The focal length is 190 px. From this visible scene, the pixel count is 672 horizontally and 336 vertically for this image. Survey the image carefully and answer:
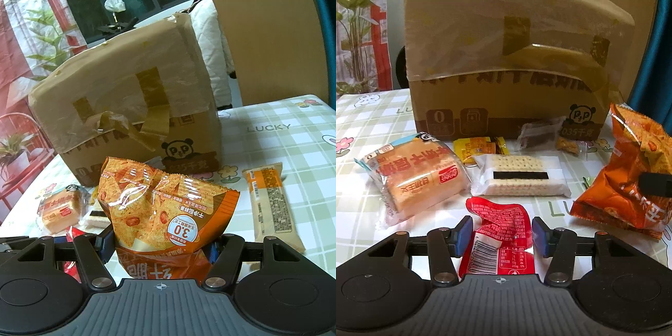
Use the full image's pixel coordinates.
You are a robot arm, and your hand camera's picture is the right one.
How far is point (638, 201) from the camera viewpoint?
0.461 ft

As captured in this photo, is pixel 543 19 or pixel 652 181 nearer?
pixel 652 181

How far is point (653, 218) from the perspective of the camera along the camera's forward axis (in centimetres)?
13.5

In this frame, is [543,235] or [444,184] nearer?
[543,235]

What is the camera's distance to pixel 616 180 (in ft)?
0.505

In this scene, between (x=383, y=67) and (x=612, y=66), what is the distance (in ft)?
3.623

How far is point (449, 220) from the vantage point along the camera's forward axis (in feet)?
0.595

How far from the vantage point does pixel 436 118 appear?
0.775ft

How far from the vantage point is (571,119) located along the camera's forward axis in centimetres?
27.1

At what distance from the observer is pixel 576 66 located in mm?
209

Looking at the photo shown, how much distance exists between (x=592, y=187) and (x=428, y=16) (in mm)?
242

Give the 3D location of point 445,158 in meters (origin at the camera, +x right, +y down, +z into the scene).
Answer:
(-0.056, -0.009, 0.182)

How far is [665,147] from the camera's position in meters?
0.125

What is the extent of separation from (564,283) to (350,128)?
0.405 meters

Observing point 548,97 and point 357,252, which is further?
point 548,97

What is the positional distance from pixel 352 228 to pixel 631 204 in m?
0.282

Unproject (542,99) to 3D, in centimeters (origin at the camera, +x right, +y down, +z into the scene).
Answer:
(5.1, -9.1, 24.3)
